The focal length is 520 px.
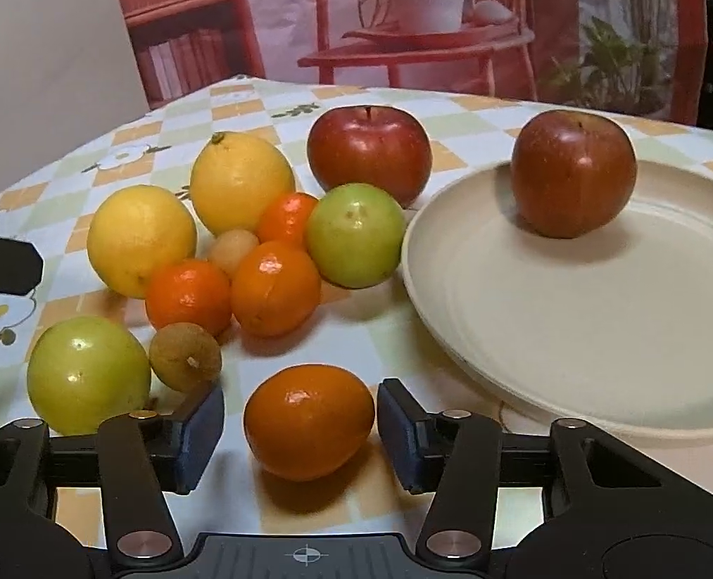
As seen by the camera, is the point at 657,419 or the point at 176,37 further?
the point at 176,37

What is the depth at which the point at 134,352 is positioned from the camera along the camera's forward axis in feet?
0.579

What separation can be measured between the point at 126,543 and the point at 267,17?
888 mm

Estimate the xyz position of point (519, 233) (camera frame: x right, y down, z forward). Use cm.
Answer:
(8.2, -2.7, 25.3)

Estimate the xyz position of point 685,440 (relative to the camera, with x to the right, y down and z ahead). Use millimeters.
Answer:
(95, 44, 125)

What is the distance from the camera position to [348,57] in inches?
33.97

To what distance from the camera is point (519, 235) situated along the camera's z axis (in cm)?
25.3

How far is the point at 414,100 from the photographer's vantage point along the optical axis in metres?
0.471

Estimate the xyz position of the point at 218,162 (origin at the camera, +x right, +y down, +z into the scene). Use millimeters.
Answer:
(-68, -63, 248)

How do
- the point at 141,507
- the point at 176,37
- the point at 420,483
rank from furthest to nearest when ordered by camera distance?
the point at 176,37, the point at 420,483, the point at 141,507

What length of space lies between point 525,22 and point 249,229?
0.872 metres

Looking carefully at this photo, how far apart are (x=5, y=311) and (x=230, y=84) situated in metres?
0.461

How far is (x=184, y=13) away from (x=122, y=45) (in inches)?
14.36

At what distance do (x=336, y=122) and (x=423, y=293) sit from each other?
11.9 centimetres

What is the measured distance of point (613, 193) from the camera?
219 mm

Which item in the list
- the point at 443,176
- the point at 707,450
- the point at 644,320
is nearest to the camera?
the point at 707,450

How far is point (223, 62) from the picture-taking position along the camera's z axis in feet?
2.666

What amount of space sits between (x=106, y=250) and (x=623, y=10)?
1.111m

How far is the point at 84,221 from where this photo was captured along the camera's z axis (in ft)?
1.116

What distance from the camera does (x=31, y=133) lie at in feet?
3.480

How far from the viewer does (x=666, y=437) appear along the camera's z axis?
0.125 m

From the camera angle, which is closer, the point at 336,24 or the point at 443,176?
the point at 443,176

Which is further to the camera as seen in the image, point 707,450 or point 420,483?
point 707,450
